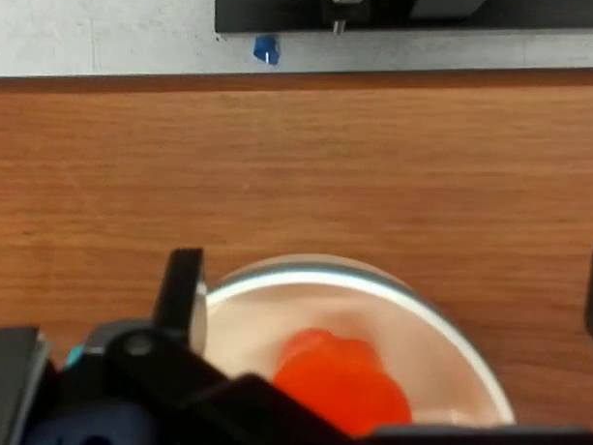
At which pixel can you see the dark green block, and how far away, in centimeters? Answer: Not in this picture
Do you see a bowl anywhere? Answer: Yes
